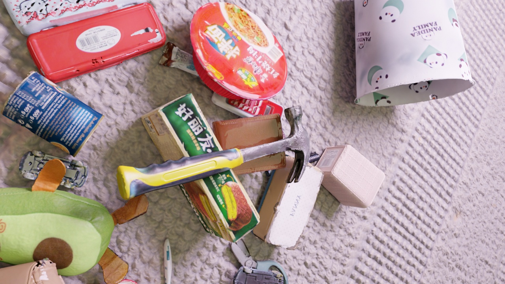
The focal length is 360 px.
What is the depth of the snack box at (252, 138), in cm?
68.6
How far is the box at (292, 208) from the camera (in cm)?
69.6
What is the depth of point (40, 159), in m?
0.52
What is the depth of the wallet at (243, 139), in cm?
64.4
